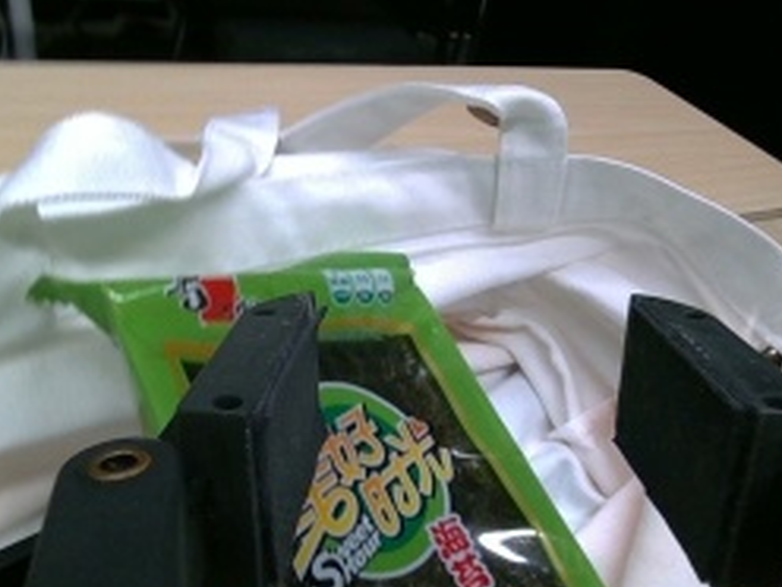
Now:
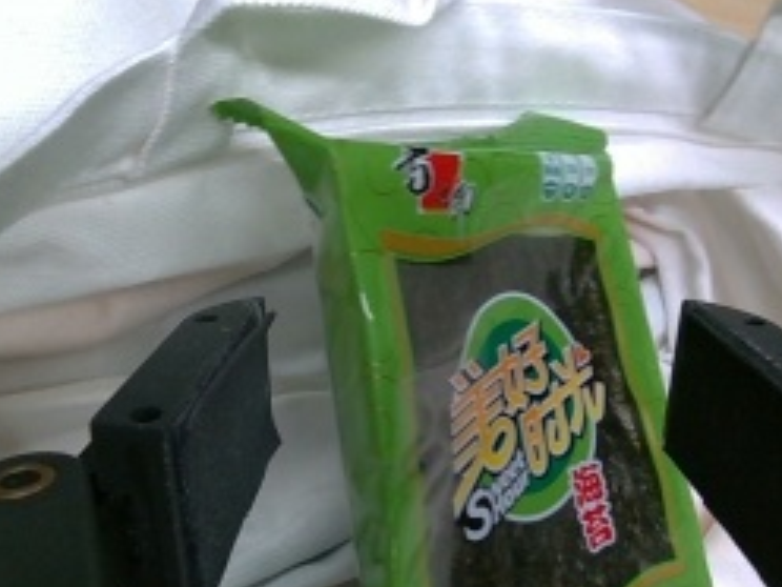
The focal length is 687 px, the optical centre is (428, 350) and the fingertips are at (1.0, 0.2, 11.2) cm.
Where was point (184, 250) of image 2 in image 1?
[29, 421]
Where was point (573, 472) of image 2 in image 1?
[430, 528]
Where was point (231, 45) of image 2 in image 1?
[35, 246]
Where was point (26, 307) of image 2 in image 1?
out of view
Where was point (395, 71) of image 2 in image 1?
[200, 246]
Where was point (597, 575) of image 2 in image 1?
out of view
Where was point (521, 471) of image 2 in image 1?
[371, 533]
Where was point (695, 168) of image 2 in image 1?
[502, 265]
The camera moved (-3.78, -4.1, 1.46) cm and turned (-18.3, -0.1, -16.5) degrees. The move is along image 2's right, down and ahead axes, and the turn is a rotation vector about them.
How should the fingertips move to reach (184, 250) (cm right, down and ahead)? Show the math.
Match in image 1: (29, 421)
Lens distortion: small
Corrected for the turn = (29, 421) rotated by (18.3, 0.1, 16.5) degrees = (41, 79)
Disparity in y = 79 - 250 = -171 px
Pixels from centre = 79 - 350 = -271 px
Depth = (focal length · move down - pixels from centre · move ahead) / disparity = (687 · (-4.1) - (-271) · 1.46) / (-171) = (-2816.7 - (-395.66)) / (-171) = -2421.04 / (-171) = 14.2 cm
Right of the camera = (x - centre x) · depth / focal length = (184 - 428) · 14.2 / 687 = -5.0 cm
Down from the camera = (y - centre y) · depth / focal length = (250 - 350) · 14.2 / 687 = -2.1 cm
Offset = (right, down, depth) - fingertips = (-5.0, -2.1, 14.2) - (1.0, 0.2, 11.2) = (-6.0, -2.3, 3.0) cm
Between the fingers? no
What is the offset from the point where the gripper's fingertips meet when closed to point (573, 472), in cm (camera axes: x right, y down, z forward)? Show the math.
Match in image 1: (430, 528)
Lens distortion: small
Corrected for the turn = (430, 528) rotated by (18.3, 0.1, 16.5) degrees = (413, 301)
Disparity in y = 301 - 472 = -171 px
Pixels from centre = 301 - 350 = -49 px
Depth = (focal length · move down - pixels from centre · move ahead) / disparity = (687 · (-4.1) - (-49) · 1.46) / (-171) = (-2816.7 - (-71.54)) / (-171) = -2745.16 / (-171) = 16.1 cm
Right of the camera = (x - centre x) · depth / focal length = (573 - 428) · 16.1 / 687 = 3.4 cm
Down from the camera = (y - centre y) · depth / focal length = (472 - 350) · 16.1 / 687 = 2.9 cm
Offset = (right, down, depth) - fingertips = (3.4, 2.9, 16.1) - (1.0, 0.2, 11.2) = (2.4, 2.7, 4.9) cm
Between the fingers? no
